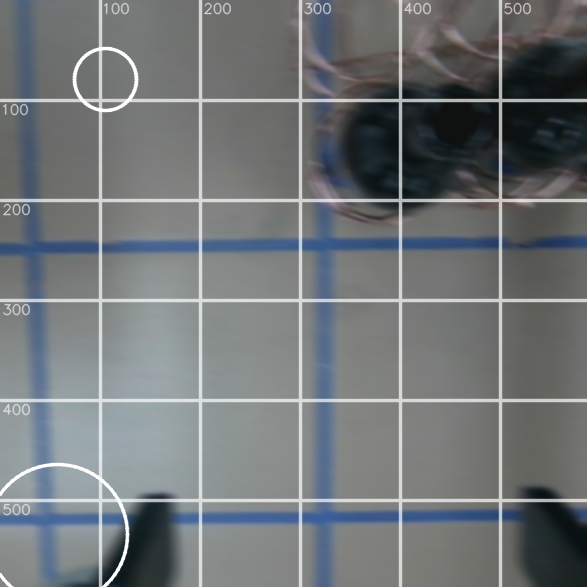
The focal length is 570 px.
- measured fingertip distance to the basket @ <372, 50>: 397 mm
